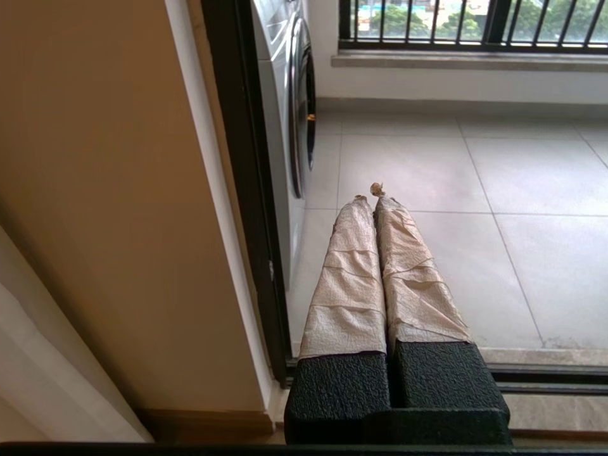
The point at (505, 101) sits 193 cm from the camera.
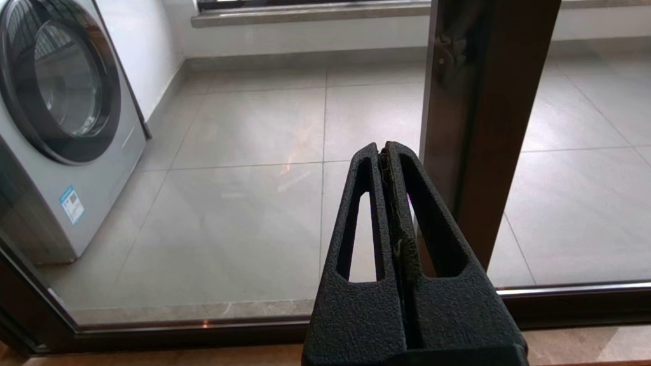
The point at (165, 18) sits 186 cm from the camera.
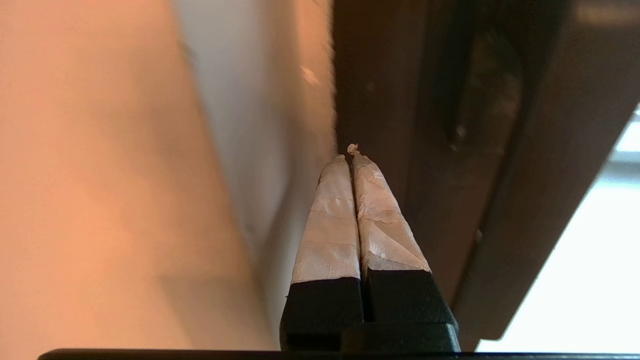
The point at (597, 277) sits 118 cm from the camera.
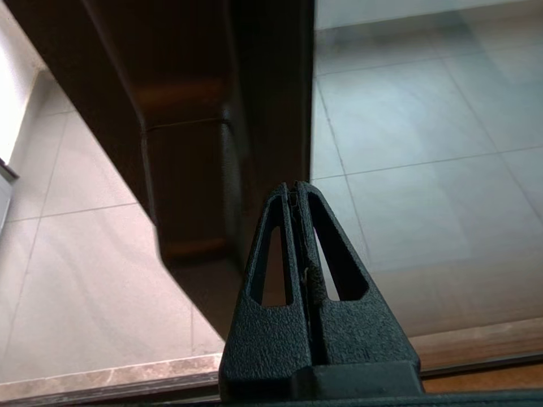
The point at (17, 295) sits 125 cm from the camera.
